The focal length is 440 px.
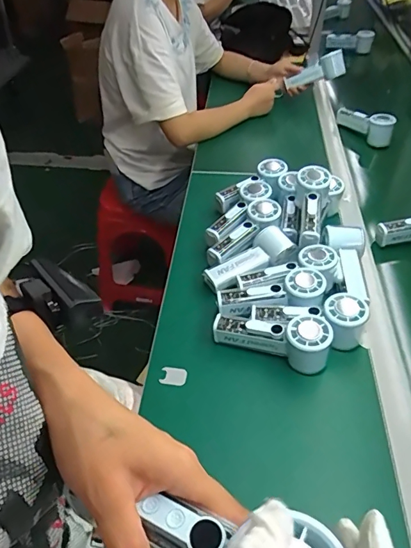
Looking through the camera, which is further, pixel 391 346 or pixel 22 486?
pixel 391 346

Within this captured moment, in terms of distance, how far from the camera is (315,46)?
1369 millimetres

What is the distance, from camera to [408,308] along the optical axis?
0.891 metres

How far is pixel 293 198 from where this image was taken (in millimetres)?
778

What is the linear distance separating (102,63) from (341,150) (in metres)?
0.728

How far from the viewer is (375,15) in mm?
1785

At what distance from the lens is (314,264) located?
2.131ft

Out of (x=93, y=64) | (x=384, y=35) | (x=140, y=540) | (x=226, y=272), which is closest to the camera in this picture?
(x=140, y=540)

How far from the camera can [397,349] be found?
0.718m

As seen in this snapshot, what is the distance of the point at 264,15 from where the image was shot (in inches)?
53.89

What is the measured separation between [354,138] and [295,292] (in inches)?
24.63

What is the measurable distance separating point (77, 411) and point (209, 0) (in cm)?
198.8

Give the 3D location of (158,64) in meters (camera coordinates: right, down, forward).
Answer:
(-0.101, -0.447, 0.939)

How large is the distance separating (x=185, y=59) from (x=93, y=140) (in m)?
1.589

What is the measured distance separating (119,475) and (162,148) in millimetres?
980

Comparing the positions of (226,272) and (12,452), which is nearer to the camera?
(12,452)

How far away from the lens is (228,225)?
2.452 feet

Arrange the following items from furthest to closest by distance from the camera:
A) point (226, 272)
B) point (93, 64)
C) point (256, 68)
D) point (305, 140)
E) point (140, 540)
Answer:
point (93, 64) → point (256, 68) → point (305, 140) → point (226, 272) → point (140, 540)

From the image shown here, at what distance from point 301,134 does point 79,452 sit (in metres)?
1.018

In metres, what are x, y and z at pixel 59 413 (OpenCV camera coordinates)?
(-0.078, 0.075, 0.234)

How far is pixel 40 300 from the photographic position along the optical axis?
1.048ft

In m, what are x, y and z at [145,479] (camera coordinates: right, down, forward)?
(-0.031, 0.106, 0.226)

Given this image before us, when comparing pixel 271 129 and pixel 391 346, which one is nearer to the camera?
pixel 391 346
